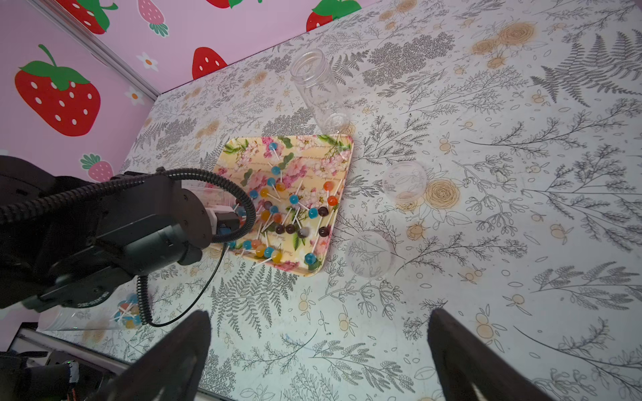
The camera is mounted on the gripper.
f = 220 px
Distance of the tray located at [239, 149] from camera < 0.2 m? No
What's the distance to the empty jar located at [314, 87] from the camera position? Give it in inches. 12.4 in
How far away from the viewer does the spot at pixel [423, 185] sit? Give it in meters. 0.295 m
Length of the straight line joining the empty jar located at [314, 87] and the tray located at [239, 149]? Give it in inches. 9.6 in
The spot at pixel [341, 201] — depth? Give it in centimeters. 33.6 cm
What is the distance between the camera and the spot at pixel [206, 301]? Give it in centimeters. 36.1 cm
